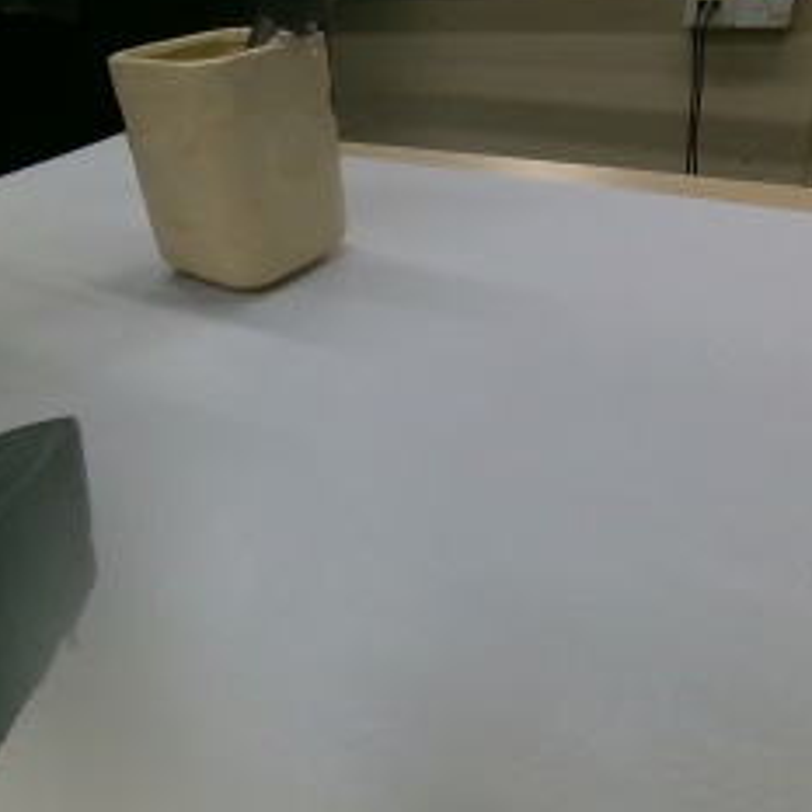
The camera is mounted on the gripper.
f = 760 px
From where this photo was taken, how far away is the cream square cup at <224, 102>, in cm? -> about 31.8 centimeters
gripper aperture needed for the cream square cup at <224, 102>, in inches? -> about 3.7 inches
